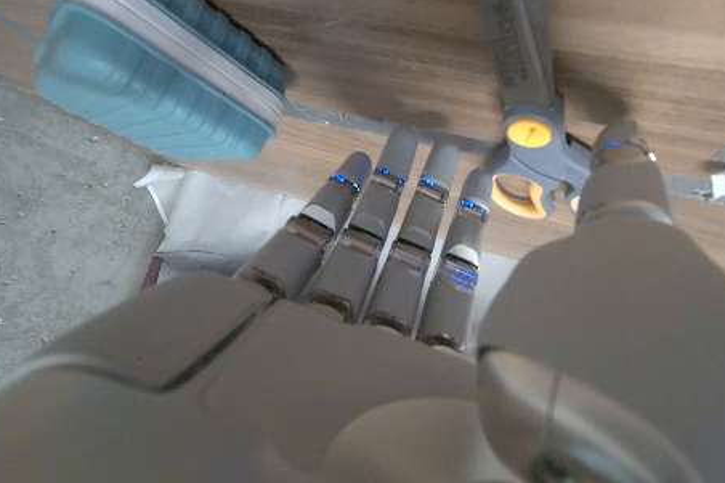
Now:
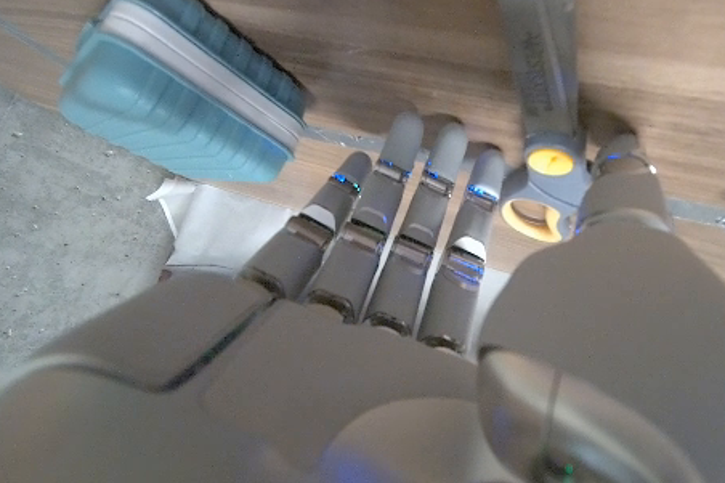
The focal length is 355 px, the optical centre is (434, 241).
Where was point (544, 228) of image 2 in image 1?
[529, 205]
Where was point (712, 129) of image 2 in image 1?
[686, 97]
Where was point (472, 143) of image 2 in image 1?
[454, 118]
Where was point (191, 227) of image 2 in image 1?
[181, 213]
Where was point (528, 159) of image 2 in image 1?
[508, 132]
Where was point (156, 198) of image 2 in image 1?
[144, 184]
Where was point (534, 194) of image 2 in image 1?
[516, 169]
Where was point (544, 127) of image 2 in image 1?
[521, 97]
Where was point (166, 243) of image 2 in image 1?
[156, 230]
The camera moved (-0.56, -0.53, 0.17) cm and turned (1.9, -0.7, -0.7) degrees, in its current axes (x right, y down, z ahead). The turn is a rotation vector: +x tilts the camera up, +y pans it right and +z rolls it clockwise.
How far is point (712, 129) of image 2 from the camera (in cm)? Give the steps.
Match in image 1: (686, 97)
Lens distortion: small, but non-square pixels can throw off triangulation
Depth by eye: about 11.5 cm
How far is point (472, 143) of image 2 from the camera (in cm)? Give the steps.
Match in image 1: (454, 118)
Lens distortion: small, but non-square pixels can throw off triangulation
Depth by eye: about 17.2 cm
